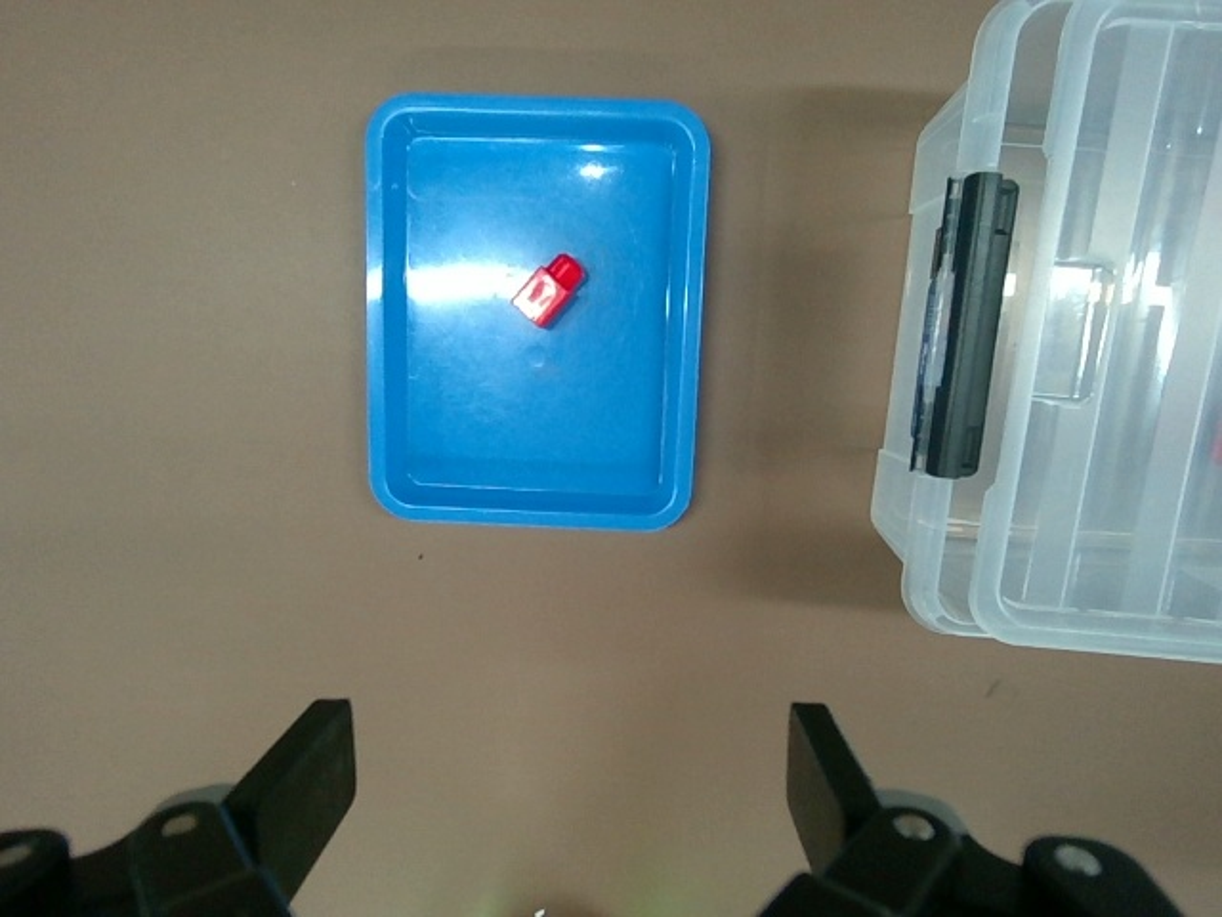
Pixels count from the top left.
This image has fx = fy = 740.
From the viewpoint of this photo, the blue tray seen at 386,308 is 59.1 cm away.
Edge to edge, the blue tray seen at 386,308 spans 26.6 cm.
